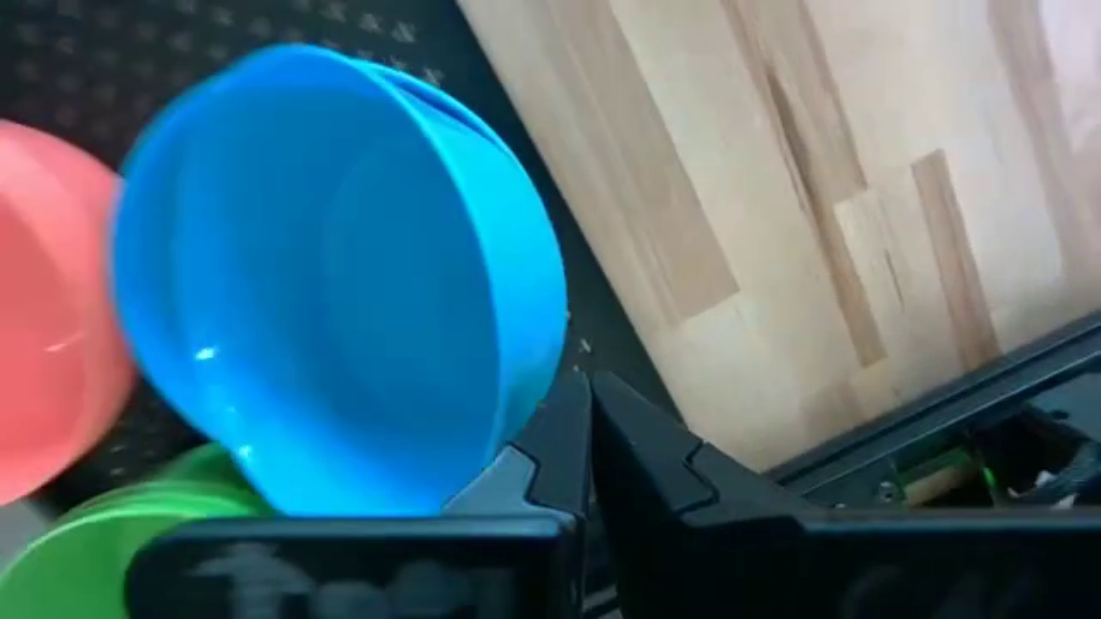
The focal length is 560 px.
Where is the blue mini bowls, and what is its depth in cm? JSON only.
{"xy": [336, 282], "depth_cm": 18.6}
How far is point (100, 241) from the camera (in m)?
0.156
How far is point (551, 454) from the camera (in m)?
0.071
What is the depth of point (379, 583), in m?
0.034
